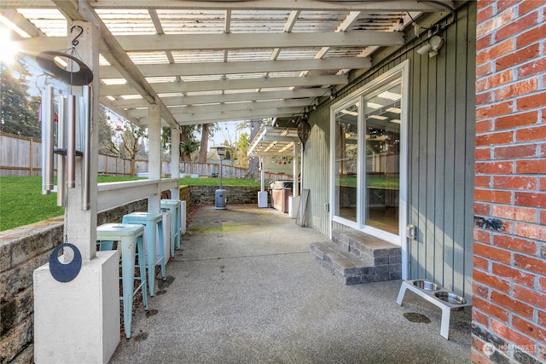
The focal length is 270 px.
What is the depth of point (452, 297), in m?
2.490
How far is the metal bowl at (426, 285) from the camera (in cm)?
273.4
